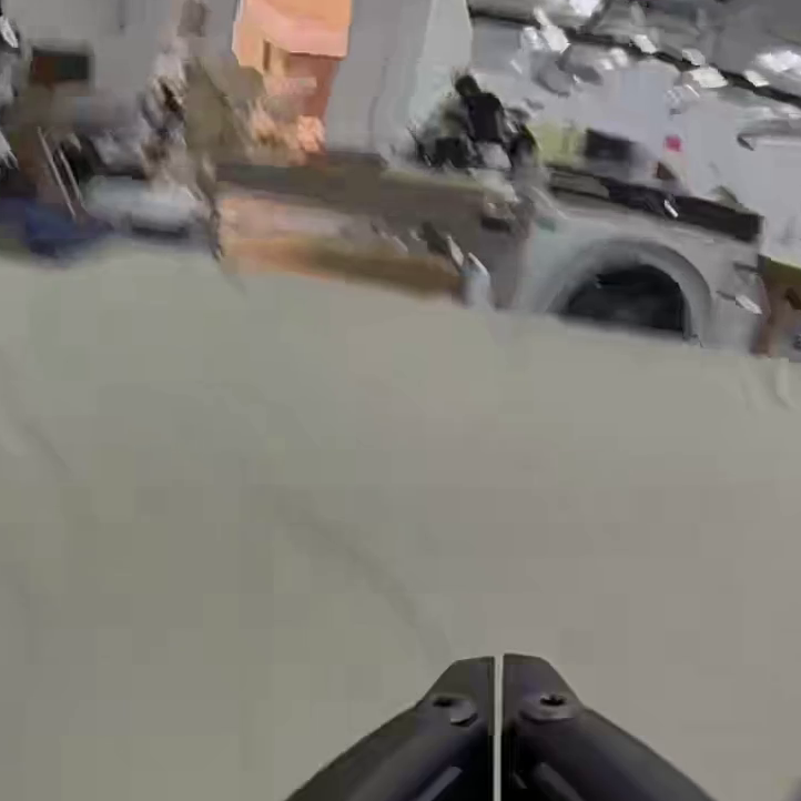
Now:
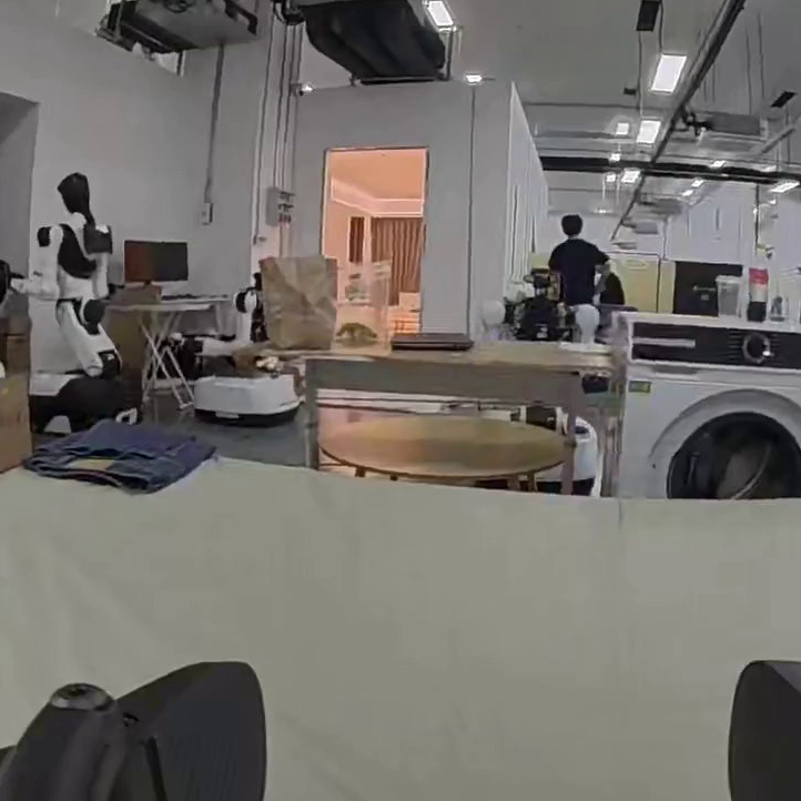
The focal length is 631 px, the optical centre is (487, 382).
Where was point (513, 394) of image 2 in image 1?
[415, 219]
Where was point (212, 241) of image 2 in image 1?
[120, 51]
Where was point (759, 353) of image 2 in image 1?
[662, 211]
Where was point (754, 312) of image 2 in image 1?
[662, 176]
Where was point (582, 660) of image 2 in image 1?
[488, 427]
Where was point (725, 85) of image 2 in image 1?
out of view
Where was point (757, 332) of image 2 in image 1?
[663, 192]
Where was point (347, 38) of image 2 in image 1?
out of view
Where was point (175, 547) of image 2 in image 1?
[92, 310]
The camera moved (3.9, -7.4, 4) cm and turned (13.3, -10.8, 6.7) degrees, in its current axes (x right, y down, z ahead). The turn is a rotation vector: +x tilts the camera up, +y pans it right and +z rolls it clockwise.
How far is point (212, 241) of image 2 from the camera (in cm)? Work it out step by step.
Same point in image 1: (120, 51)
Lens distortion: too large to triangulate
Depth ≈ 574.0 cm
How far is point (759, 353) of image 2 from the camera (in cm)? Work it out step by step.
Same point in image 1: (662, 211)
Lens distortion: too large to triangulate
Depth ≈ 134.1 cm
